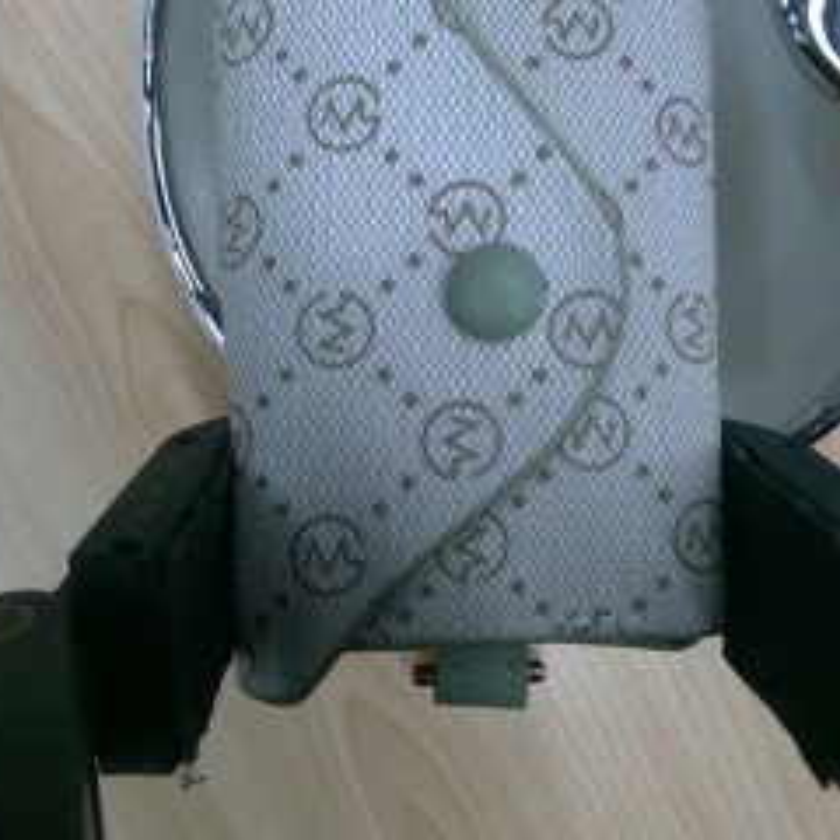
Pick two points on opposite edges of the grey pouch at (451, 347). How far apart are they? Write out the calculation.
Real size ≈ 5.5 cm
Edge pixels: (227, 353), (714, 341)
Size in pixels = √((714 - 227)² + (353 - 341)²) = 487 px
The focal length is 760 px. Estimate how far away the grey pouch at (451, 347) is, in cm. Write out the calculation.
Distance = focal length × real size / size in pixels = 760 × 5.5 / 487 = 8.6 cm
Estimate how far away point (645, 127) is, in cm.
8.3
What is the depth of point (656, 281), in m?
0.08
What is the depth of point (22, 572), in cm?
19.7
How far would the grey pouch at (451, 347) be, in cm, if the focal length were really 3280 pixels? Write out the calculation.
Distance = focal length × real size / size in pixels = 3280 × 5.5 / 487 = 37.0 cm
